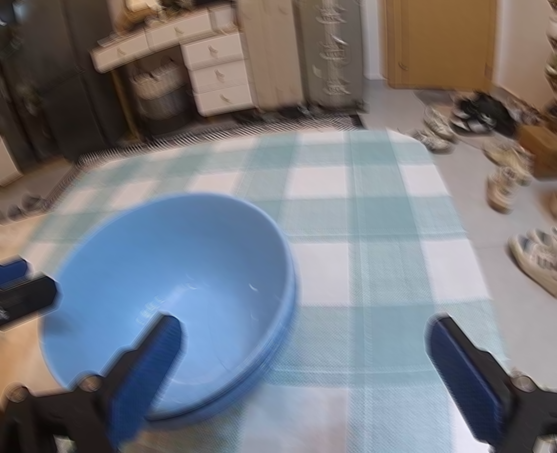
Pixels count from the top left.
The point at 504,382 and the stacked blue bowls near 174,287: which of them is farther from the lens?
the stacked blue bowls near 174,287

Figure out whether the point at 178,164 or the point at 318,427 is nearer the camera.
the point at 318,427

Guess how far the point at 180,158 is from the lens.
56.8 cm

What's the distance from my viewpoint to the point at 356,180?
41.4 cm

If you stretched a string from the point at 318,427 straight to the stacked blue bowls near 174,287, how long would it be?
18.0 cm

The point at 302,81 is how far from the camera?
174.6 cm

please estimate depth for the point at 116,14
179.2 cm

